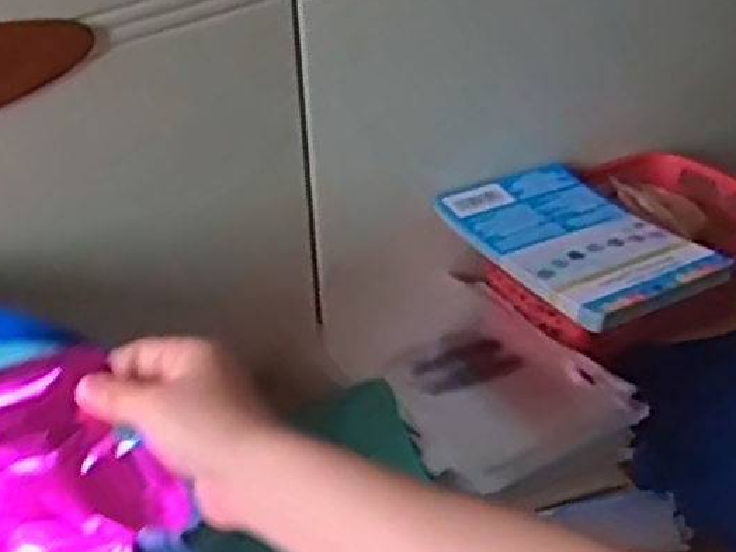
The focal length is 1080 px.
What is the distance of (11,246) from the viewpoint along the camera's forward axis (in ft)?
2.27

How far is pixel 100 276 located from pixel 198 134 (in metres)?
0.12

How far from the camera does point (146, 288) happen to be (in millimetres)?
718

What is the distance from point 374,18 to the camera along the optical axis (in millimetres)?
964

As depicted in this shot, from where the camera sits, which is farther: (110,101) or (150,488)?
(110,101)

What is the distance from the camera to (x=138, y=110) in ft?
2.19

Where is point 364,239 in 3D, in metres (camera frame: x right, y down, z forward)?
(-0.003, -0.030, 0.874)

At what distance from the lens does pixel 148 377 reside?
1.757 feet

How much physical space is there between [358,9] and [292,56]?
29.0 cm

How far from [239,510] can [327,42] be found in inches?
22.60

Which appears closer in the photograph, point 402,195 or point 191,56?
point 191,56

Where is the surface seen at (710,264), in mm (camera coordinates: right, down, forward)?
(229, -8, 731)

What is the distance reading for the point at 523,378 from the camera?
776 mm

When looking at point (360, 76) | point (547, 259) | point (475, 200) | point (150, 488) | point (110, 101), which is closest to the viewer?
point (150, 488)

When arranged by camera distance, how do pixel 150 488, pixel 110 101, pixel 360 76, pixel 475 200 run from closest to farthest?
pixel 150 488
pixel 110 101
pixel 475 200
pixel 360 76

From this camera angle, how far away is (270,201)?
73.3 centimetres

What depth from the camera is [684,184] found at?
924 mm

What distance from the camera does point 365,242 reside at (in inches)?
34.46

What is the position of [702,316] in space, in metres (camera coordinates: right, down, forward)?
(0.271, 0.033, 0.885)

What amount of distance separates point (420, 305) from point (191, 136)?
0.28 meters

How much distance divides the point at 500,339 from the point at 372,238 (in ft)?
0.47

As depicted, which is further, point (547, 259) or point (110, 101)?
point (547, 259)
